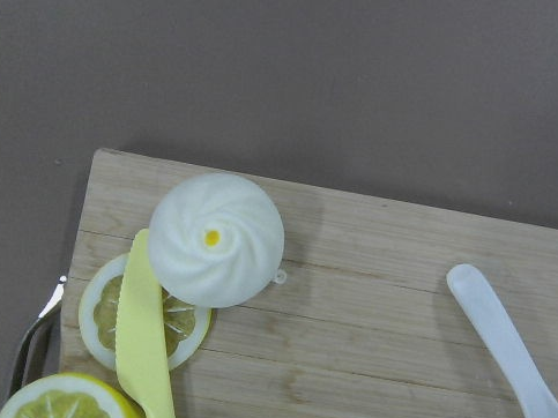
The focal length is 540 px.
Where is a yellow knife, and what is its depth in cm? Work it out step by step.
Location: (142, 374)
Edges: (117, 366), (166, 359)
Size in the image = sqrt((166 - 117)**2 + (366 - 359)**2) = 49 px
Actual size ~ 2.2 cm
Distance = focal length * actual size / size in the image = 540 * 2.2 / 49 = 24.2 cm
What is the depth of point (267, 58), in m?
0.283
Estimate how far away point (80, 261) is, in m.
0.253
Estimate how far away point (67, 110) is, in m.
0.273
